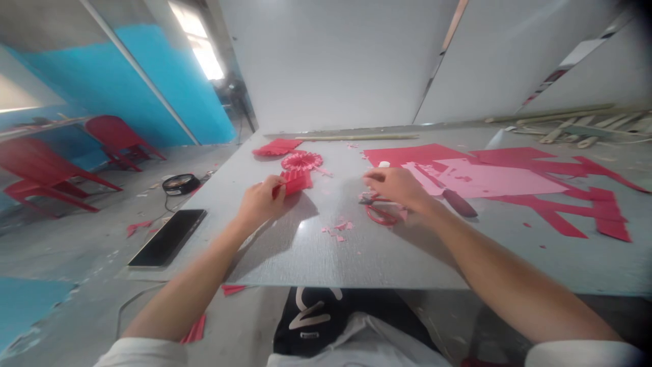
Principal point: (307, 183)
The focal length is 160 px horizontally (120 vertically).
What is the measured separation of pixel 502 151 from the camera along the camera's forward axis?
0.58 meters

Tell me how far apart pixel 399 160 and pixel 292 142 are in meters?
0.47

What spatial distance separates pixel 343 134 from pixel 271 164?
45.3 cm

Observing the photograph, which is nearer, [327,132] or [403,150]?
[403,150]

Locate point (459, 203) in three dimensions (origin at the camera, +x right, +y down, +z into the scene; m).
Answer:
(0.338, 0.059, 0.361)

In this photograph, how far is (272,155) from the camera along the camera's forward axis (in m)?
0.66

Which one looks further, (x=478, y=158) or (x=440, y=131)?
(x=440, y=131)

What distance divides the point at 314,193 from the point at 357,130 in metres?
0.62

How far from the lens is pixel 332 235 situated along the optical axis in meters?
0.33

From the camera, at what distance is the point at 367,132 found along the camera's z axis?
80.0cm

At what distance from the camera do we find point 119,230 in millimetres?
1516

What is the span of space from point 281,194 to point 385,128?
2.607ft

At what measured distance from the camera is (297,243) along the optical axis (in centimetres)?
32.5

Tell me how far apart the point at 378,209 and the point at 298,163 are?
0.34m

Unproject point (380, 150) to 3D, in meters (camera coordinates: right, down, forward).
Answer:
(0.287, -0.174, 0.643)

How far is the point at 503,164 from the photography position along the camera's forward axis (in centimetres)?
51.1

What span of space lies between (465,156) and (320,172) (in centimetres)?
50.9

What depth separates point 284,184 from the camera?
34.4 cm

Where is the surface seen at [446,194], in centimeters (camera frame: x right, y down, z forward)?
(33.3, 3.5, 39.0)

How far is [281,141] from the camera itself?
0.80 m
